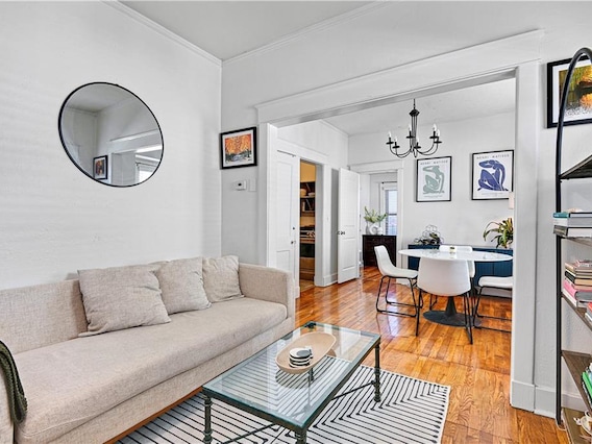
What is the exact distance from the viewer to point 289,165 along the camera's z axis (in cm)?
454

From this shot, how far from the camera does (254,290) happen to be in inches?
109

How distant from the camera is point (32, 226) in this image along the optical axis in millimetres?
1959

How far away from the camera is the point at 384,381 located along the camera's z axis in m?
2.20

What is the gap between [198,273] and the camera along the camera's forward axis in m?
2.52

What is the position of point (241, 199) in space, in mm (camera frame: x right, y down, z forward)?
(-567, -231, 3248)

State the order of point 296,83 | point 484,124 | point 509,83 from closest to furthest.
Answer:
point 296,83
point 509,83
point 484,124

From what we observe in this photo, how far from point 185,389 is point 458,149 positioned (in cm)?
511

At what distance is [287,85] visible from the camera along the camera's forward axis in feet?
9.67

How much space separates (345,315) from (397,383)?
1.51m

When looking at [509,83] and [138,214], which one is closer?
[138,214]

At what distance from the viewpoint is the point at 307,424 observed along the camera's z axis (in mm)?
1162

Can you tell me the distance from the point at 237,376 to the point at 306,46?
2.68 meters

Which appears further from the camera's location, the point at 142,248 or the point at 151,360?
the point at 142,248

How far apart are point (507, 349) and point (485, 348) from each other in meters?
0.17

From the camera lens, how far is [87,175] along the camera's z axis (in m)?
2.25

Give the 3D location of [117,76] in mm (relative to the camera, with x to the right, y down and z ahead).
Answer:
(-1398, -1135, 2449)

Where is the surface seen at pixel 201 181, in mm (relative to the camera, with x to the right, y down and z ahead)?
(-947, -402, 3154)

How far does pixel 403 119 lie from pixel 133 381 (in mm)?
4953

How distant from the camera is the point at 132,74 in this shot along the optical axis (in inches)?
101

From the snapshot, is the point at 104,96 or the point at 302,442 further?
the point at 104,96

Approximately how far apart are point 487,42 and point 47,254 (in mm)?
3174

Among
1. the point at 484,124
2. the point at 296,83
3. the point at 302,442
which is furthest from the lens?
the point at 484,124
